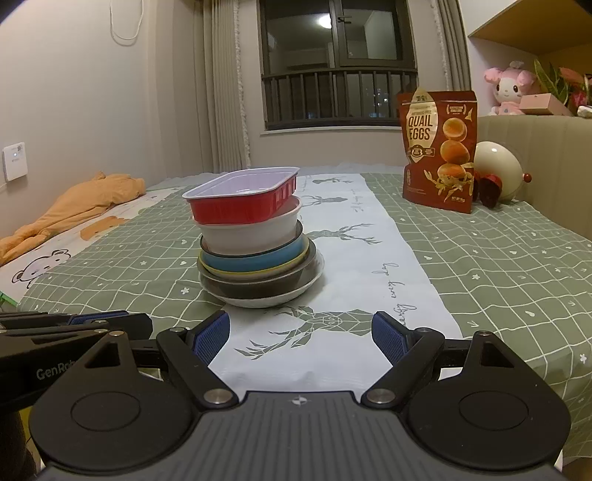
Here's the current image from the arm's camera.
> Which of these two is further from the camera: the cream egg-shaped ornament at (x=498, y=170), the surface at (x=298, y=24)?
surface at (x=298, y=24)
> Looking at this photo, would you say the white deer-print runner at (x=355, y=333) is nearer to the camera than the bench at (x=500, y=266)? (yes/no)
yes
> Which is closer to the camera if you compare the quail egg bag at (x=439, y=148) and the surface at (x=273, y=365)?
surface at (x=273, y=365)
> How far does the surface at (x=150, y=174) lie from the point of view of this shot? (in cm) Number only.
165.0
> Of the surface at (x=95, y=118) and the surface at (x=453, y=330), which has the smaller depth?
surface at (x=453, y=330)
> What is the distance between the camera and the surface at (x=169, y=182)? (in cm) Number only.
156.4
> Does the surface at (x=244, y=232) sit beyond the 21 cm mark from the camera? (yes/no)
yes
